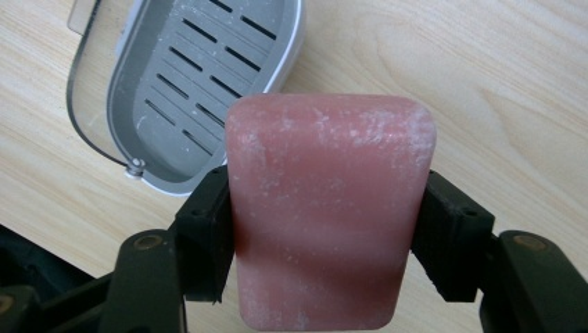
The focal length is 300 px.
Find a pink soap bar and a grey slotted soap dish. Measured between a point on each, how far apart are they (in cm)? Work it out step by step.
Pink soap bar: at (329, 153), depth ~ 7.2 cm
Grey slotted soap dish: at (208, 52), depth ~ 15.5 cm
Offset across the image ~ 7.7 cm
Depth offset = 15.5 - 7.2 = 8.3 cm
Total distance = sqrt(offset across the image**2 + depth offset**2) = sqrt(7.7**2 + 8.3**2) = 11.3 cm
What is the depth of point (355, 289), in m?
0.085
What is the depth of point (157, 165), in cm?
16.5
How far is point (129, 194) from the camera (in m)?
0.219
